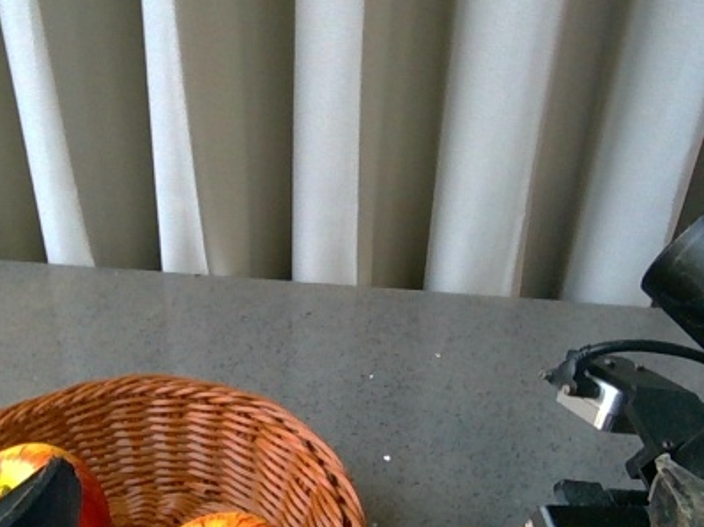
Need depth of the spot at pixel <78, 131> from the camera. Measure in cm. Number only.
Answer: 61.9
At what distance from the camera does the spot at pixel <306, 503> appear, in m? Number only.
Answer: 0.339
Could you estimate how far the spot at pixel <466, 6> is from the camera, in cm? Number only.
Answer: 57.3
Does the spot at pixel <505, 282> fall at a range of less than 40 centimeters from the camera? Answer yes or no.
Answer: no
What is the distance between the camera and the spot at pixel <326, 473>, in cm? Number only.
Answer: 33.5
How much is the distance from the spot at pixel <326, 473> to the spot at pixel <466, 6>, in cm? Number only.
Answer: 39.5
